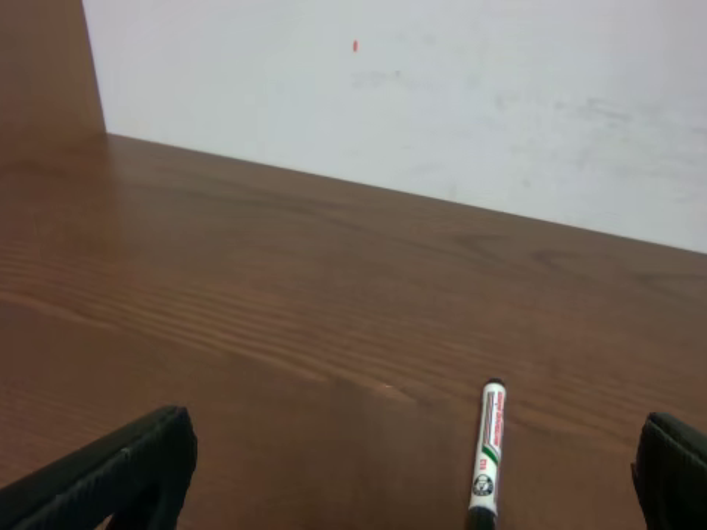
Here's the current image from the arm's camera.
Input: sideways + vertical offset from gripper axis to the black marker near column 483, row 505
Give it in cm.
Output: Right 3.7 cm; down 15.2 cm
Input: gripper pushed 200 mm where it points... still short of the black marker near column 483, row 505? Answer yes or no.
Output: No
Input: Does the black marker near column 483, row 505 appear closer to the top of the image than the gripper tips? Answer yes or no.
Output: No
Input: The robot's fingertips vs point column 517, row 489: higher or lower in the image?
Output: Higher
